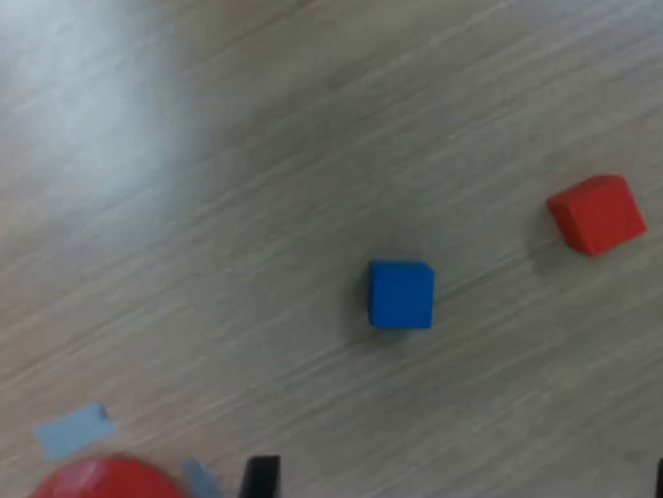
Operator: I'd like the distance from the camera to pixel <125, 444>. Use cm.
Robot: 30.0 cm
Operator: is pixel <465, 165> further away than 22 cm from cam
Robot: Yes
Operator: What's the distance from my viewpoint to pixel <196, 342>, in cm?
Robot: 29.6 cm
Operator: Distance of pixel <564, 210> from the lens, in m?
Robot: 0.275 m
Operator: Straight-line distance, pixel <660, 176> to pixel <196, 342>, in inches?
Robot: 8.8 in
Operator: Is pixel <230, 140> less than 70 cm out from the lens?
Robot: Yes
